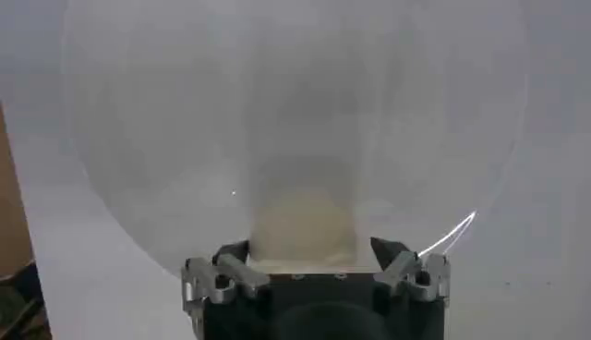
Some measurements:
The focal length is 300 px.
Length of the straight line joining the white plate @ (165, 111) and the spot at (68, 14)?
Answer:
0.074 m
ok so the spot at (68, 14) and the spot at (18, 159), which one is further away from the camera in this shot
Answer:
The spot at (18, 159)
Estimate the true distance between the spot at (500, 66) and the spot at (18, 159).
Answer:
0.353 m
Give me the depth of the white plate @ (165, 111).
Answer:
0.209 m
